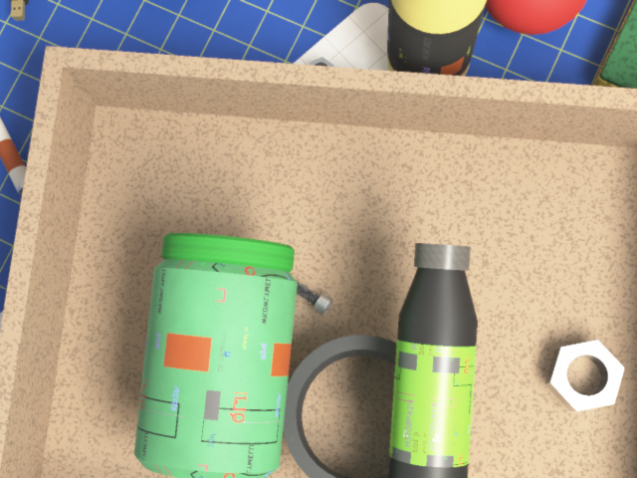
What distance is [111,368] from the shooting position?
62.3 centimetres

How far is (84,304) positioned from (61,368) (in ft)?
0.144

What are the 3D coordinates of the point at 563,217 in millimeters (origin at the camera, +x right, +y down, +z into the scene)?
(156, -14, 626)

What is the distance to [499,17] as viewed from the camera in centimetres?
62.2

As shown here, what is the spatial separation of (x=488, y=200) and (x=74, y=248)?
0.272 m

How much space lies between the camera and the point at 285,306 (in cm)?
53.8

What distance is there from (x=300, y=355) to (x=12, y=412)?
177mm

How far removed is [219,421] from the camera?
512 mm

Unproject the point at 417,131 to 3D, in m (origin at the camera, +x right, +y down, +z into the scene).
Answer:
(0.065, -0.070, 0.642)

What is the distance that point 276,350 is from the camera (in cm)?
53.2

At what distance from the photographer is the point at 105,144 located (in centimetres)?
65.2

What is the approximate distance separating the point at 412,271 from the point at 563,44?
18.3 centimetres

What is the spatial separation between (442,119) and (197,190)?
0.166 m

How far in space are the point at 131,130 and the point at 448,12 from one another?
240 mm

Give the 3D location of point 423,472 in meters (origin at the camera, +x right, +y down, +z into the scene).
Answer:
(0.055, 0.122, 0.512)

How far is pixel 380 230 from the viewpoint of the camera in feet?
2.070

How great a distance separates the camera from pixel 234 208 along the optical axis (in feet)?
2.096

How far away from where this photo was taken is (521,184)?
0.631m
